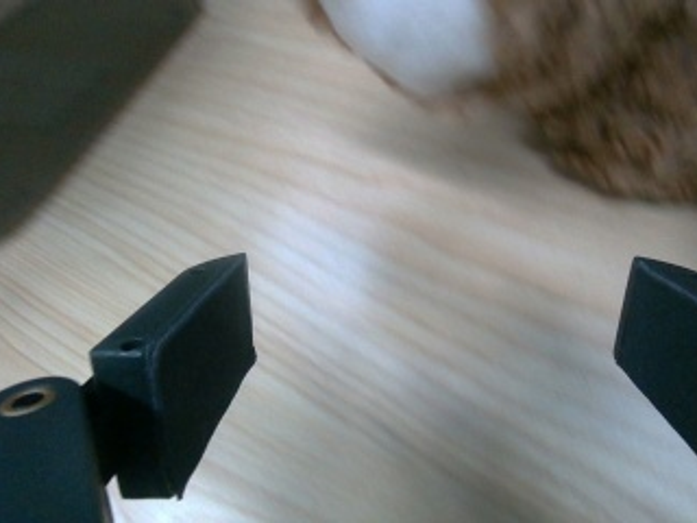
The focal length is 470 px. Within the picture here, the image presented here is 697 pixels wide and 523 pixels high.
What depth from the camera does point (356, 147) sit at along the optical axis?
0.661ft

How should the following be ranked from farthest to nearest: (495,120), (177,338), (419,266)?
(495,120), (419,266), (177,338)

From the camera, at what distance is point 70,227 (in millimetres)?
199

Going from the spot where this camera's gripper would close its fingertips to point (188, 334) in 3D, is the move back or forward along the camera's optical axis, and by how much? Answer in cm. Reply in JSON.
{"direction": "back", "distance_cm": 4.2}

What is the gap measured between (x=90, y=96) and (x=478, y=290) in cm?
21.6

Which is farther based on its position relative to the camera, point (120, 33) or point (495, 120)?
point (120, 33)

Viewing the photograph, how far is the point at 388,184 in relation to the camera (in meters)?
0.19

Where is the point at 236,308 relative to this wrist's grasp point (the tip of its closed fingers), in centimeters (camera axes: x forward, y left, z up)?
(-2.7, 3.7, 0.0)

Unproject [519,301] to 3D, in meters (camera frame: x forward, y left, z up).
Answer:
(0.151, -0.056, -0.013)

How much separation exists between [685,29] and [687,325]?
0.326 feet

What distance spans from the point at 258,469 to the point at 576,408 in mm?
93

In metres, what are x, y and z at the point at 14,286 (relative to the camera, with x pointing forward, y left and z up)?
(0.185, 0.124, -0.009)

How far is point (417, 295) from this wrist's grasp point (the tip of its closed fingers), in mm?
48

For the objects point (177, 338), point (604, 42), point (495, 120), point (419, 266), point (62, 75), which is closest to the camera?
point (177, 338)

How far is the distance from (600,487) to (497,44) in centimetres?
12.4

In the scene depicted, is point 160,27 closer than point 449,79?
No

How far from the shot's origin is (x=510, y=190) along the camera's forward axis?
0.18 meters

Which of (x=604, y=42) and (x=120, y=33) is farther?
(x=120, y=33)

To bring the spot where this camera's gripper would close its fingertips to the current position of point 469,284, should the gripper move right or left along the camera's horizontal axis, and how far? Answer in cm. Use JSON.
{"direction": "right", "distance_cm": 2.3}

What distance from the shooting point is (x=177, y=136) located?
8.70 inches

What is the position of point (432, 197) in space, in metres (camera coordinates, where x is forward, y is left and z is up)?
(0.181, -0.033, 0.025)

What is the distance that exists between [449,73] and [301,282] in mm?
84

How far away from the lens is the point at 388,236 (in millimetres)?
173

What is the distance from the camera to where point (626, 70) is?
13.6 centimetres

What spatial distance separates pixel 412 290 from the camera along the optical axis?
0.524 feet

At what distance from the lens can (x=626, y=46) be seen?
0.13 metres
